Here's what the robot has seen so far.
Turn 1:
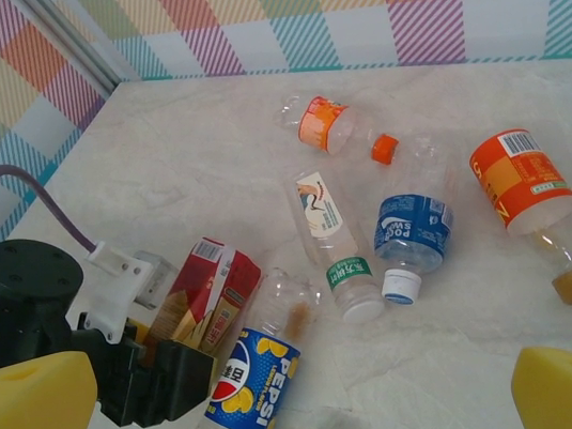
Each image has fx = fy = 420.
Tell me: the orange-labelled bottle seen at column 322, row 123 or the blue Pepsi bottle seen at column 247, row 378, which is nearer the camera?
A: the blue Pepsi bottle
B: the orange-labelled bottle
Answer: A: the blue Pepsi bottle
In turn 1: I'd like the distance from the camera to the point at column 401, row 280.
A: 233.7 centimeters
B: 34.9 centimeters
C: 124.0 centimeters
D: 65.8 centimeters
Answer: B: 34.9 centimeters
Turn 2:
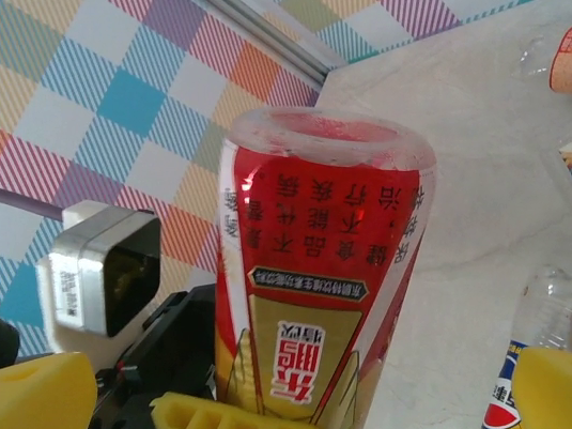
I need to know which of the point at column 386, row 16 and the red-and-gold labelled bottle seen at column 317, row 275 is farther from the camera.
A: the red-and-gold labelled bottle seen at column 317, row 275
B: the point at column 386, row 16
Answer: B: the point at column 386, row 16
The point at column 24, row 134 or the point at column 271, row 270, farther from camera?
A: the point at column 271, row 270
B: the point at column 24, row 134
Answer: B: the point at column 24, row 134
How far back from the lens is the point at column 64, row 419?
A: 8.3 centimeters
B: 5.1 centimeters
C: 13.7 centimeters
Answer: A: 8.3 centimeters
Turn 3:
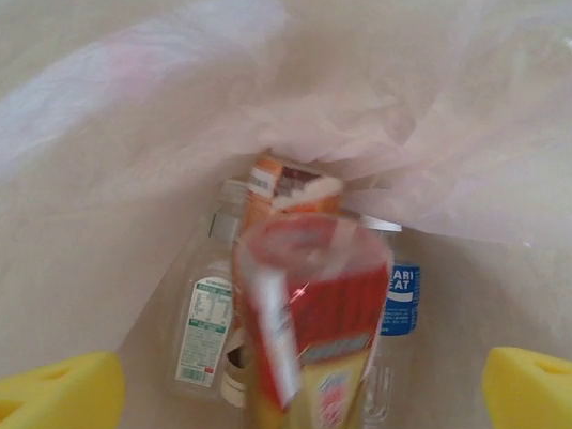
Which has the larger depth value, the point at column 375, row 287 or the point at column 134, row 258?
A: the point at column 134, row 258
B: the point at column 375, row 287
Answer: A: the point at column 134, row 258
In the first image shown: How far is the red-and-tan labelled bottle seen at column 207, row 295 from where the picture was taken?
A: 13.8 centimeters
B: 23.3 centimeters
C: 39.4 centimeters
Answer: C: 39.4 centimeters
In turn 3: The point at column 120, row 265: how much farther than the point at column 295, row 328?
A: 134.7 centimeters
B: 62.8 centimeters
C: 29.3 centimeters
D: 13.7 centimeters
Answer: D: 13.7 centimeters
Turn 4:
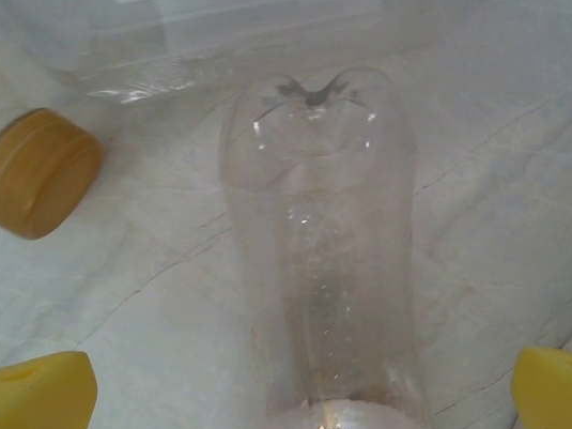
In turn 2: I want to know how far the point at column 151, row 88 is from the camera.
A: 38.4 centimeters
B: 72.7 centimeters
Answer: B: 72.7 centimeters
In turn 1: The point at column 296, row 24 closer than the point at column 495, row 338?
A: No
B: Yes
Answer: A: No
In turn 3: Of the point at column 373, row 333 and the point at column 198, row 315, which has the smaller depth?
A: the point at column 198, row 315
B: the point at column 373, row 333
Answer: B: the point at column 373, row 333
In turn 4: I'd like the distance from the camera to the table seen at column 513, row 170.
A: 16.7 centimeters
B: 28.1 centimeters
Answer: A: 16.7 centimeters
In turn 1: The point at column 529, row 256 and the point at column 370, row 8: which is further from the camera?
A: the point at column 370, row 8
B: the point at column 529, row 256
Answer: A: the point at column 370, row 8
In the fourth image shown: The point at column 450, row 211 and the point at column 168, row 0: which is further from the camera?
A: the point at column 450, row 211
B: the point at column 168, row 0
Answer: A: the point at column 450, row 211
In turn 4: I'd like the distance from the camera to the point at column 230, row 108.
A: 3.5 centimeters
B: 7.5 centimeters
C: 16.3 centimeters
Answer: C: 16.3 centimeters
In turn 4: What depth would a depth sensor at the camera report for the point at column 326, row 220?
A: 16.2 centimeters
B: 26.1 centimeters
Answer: A: 16.2 centimeters
